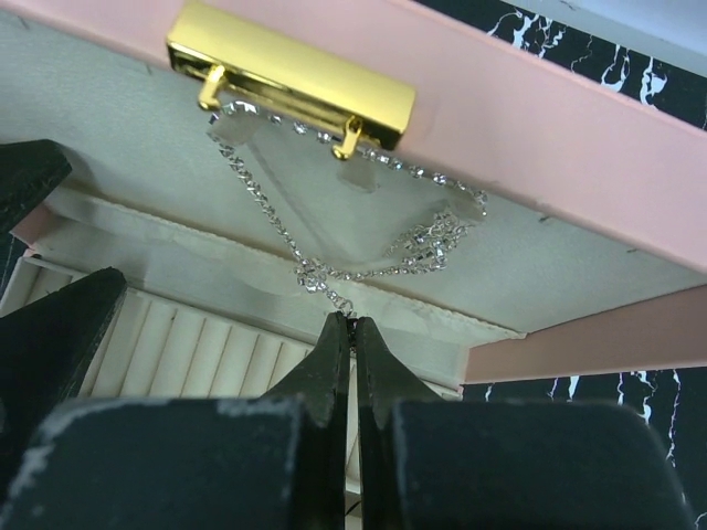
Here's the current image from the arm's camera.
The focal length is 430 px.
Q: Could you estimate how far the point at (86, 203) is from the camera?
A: about 16.9 centimeters
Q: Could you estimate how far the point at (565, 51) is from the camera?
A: about 35.5 centimeters
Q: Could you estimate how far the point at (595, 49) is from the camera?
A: about 36.0 centimeters
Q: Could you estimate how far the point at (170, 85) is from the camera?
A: about 9.2 centimeters
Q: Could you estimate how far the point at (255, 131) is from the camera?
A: about 9.8 centimeters
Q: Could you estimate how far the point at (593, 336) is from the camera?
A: about 15.2 centimeters
